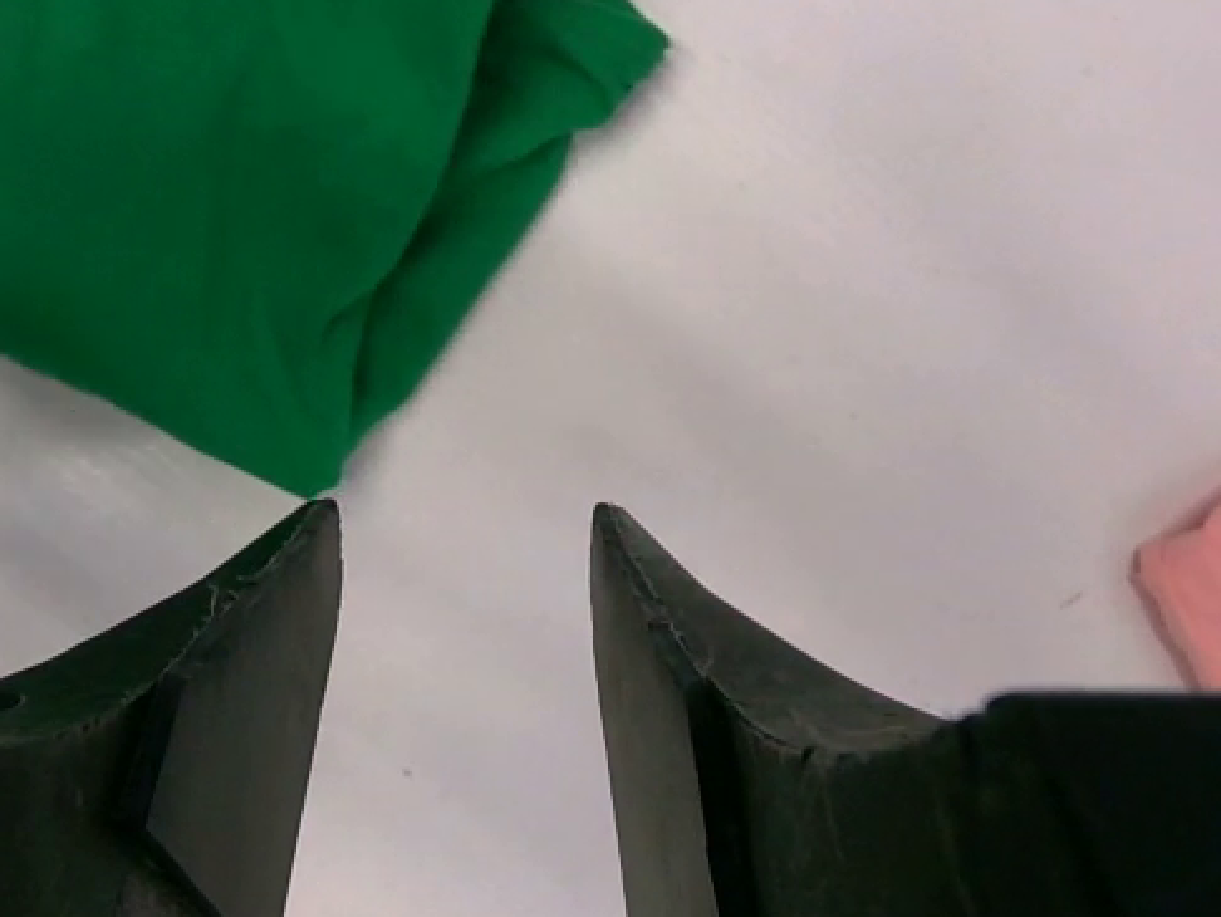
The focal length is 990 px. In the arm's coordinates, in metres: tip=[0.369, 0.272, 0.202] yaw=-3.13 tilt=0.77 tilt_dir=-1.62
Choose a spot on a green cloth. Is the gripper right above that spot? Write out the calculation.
Green cloth: at (207, 96)
Spot straight below the gripper: (453, 402)
Error right in the image ≈ -0.072 m
Error up in the image ≈ 0.094 m
Image right, in the arm's axes = (cos(yaw), sin(yaw)) = (cos(-3.13), sin(-3.13)) = (-1.000, -0.012)
Image up, in the arm's axes = (-sin(yaw), cos(yaw)) = (0.012, -1.000)
Move = error right × image right + error up × image up = -0.072 × (-1.000, -0.012) + 0.094 × (0.012, -1.000) = (0.073, -0.093) m
Goal = tip + move = (0.369, 0.272) + (0.073, -0.093) = (0.442, 0.179) m
Length of the move = √(0.073² + (-0.093)²) = 0.118 m
Lined up (within 0.02 m)? 0.118 ≥ 0.02, so no
